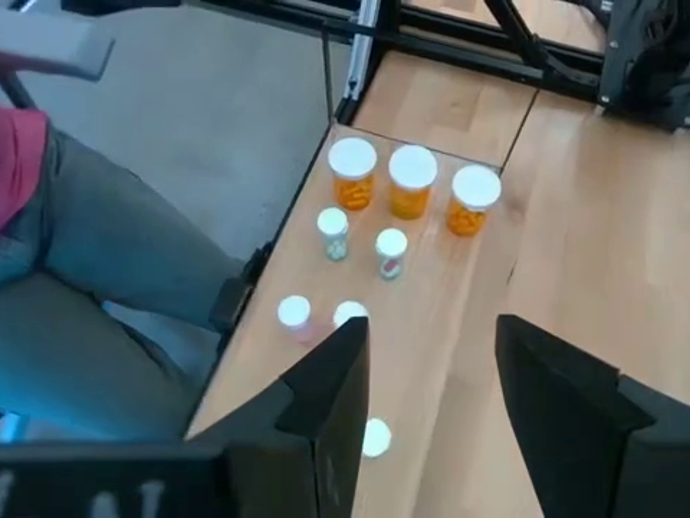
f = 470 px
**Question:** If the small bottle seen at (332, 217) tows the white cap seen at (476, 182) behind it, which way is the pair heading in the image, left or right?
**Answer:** left

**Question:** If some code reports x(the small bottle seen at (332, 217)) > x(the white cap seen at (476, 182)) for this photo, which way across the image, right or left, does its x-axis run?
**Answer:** left

